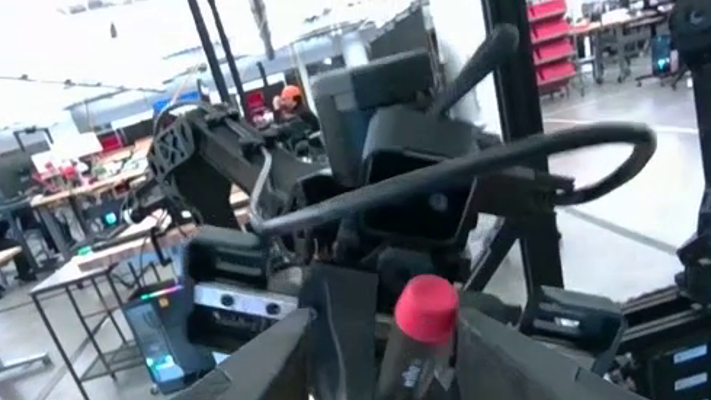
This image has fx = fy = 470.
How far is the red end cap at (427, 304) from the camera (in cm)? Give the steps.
Physical span ≈ 1.5 cm
Endpoints: (416, 339), (437, 277)
Span in pixels = √((437 - 416)² + (339 - 277)²) = 65 px
Distance = focal length · physical span / span in pixels = 470 · 1.5 / 65 = 10.8 cm
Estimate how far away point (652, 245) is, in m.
2.48
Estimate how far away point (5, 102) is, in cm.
413.4
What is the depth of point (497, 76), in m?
0.49
